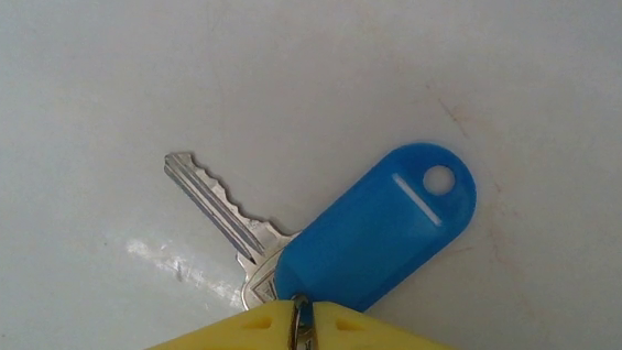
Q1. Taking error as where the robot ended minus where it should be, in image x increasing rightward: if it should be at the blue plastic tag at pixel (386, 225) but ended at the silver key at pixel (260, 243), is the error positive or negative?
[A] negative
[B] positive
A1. A

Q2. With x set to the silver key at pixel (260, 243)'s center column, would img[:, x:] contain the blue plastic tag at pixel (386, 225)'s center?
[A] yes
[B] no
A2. A

